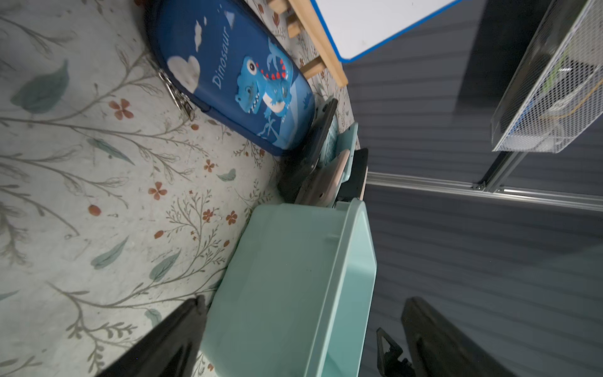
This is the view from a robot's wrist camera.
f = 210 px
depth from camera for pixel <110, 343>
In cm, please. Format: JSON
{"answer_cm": 16.2}

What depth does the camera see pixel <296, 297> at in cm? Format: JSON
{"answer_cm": 19.6}

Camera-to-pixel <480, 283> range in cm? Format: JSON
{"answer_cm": 70.4}

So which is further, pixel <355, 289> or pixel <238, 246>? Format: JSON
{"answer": "pixel <355, 289>"}

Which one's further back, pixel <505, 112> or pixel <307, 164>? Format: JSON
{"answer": "pixel <505, 112>"}

